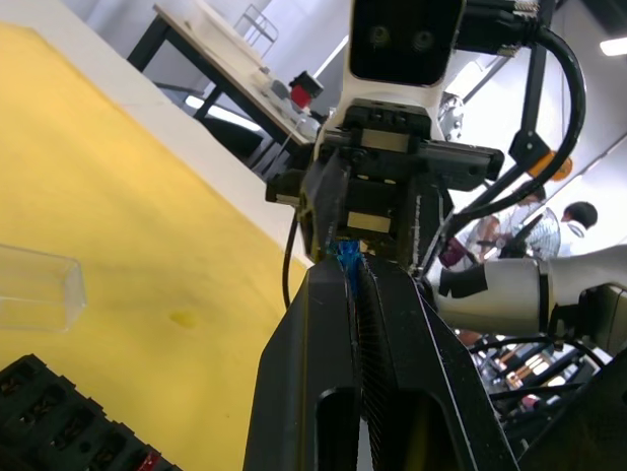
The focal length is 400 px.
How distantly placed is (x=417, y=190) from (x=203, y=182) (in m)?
0.385

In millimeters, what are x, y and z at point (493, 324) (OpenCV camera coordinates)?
(154, 76, 337)

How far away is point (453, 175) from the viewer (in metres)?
0.158

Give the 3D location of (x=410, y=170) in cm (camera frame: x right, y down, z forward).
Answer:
(4.0, -2.7, 16.6)

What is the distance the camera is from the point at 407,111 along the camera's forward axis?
0.551 ft

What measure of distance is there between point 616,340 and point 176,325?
1.022ft

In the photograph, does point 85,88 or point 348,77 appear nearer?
point 348,77

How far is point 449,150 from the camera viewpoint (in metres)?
0.157

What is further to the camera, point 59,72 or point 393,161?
point 59,72

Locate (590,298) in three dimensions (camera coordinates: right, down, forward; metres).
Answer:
(0.218, 0.050, 0.307)

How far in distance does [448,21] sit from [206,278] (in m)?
0.267

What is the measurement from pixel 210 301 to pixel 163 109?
45.0 cm

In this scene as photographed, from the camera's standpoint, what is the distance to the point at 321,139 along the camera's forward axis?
0.576 ft

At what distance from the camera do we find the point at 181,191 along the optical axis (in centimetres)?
43.1

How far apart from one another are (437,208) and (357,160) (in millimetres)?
42

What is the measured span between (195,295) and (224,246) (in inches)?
4.17

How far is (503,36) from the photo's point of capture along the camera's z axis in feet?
0.506

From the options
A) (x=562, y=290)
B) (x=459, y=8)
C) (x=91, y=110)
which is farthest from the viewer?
(x=91, y=110)

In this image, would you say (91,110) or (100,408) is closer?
(100,408)

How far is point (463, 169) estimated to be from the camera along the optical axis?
15.5cm

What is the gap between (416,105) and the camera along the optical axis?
170mm

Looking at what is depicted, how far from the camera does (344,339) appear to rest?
0.063 meters

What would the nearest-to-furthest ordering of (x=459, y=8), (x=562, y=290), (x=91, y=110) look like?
(x=459, y=8) < (x=562, y=290) < (x=91, y=110)
